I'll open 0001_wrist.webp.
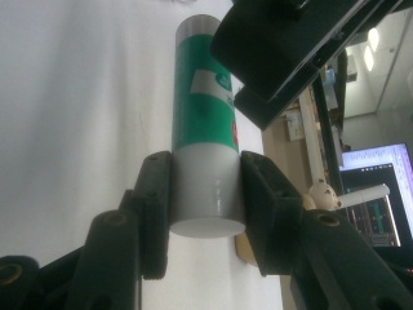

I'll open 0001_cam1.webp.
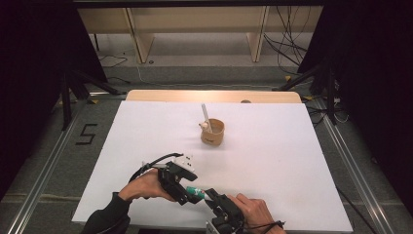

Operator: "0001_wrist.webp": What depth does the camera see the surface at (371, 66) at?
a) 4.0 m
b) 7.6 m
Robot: a)
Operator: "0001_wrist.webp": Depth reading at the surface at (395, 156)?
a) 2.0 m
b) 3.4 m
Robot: b)
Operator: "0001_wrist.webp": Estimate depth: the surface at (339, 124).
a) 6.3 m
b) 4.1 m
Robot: b)
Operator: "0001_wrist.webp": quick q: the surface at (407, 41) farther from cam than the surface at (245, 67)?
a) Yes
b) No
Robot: a)
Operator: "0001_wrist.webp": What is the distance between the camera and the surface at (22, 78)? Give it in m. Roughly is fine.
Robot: 0.1 m
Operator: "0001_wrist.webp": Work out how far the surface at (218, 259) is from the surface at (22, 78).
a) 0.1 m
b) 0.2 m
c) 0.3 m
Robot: b)
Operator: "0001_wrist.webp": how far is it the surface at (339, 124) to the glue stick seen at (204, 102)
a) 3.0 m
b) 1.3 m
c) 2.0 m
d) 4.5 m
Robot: d)
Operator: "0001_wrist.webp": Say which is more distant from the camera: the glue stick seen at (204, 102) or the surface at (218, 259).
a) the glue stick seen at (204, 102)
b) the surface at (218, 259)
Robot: b)
